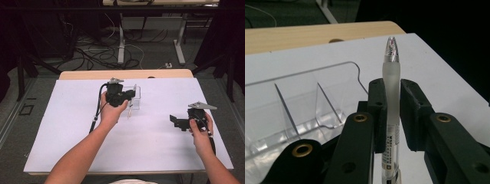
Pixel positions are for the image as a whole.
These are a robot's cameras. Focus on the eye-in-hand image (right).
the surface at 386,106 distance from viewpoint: 3 inches
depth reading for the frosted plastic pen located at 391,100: 4 inches
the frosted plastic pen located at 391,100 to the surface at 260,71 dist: 10 inches
